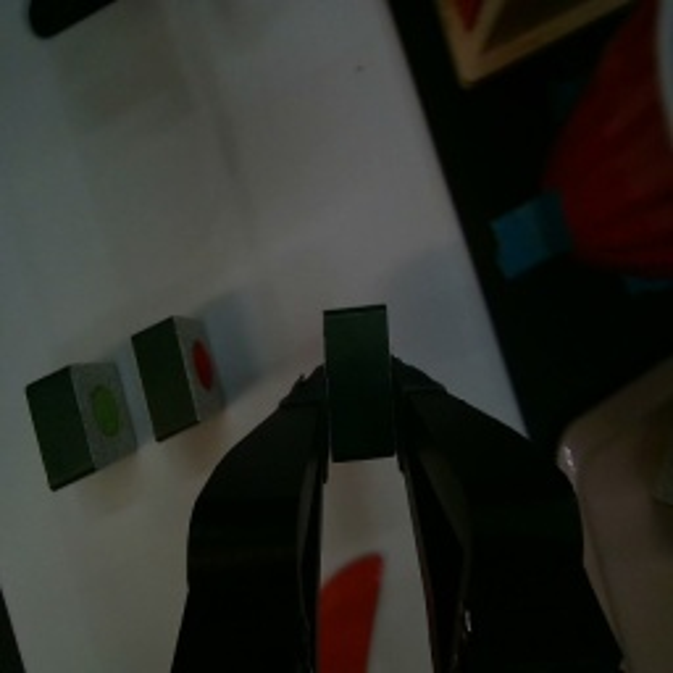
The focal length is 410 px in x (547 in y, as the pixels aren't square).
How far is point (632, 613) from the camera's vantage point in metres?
0.200

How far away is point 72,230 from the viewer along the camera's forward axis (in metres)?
0.209

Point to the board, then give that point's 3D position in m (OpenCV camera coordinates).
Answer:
[211,185], at (-0.065, -0.058, 0.208)

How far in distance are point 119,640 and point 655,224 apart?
26.5 cm

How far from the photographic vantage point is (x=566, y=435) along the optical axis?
194mm

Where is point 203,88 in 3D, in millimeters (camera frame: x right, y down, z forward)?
(-70, -96, 209)

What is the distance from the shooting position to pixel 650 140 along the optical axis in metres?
0.117

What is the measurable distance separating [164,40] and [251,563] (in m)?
0.215

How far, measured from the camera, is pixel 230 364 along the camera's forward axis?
207mm

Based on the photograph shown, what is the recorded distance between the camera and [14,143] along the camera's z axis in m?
0.210

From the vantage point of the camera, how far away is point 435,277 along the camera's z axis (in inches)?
8.08

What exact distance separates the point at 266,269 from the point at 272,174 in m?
0.036

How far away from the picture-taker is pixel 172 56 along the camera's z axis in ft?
0.689

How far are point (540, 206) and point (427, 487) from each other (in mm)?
144

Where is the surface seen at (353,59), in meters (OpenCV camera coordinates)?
(0.007, -0.106, 0.208)
